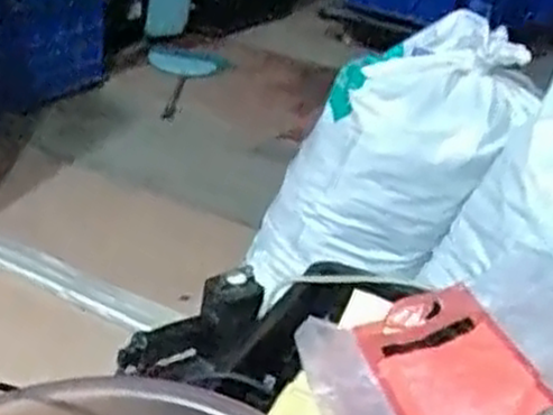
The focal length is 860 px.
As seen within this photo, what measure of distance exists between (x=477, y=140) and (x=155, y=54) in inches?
72.60

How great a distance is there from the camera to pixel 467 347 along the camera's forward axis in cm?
87.9

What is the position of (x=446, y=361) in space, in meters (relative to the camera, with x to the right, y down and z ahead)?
(0.163, 0.148, 0.871)

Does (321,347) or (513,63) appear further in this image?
(513,63)

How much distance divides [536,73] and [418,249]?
0.954 feet

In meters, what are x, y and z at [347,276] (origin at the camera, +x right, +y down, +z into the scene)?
(0.083, 0.081, 1.055)

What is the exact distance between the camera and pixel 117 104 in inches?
103.41

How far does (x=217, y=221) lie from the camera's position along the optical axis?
183.2 cm

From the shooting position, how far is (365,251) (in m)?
1.249

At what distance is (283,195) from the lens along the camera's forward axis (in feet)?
4.269

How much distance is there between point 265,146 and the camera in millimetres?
2350

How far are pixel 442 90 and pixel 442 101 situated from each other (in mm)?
22

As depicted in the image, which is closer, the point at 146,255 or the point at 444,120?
the point at 444,120

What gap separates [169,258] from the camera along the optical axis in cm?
182.1

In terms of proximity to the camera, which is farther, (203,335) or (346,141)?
(346,141)

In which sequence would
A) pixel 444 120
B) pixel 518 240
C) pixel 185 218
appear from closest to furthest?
pixel 518 240
pixel 444 120
pixel 185 218

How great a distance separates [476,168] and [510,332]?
0.346 m

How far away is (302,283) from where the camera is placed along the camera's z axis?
1.012 meters

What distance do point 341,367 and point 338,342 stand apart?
1.35 inches

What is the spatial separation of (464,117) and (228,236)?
74.7 cm

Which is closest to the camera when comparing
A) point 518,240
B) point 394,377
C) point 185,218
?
point 394,377

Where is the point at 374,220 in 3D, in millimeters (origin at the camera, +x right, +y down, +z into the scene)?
(134, 16, 1214)

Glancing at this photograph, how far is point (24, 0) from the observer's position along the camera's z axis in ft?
8.220
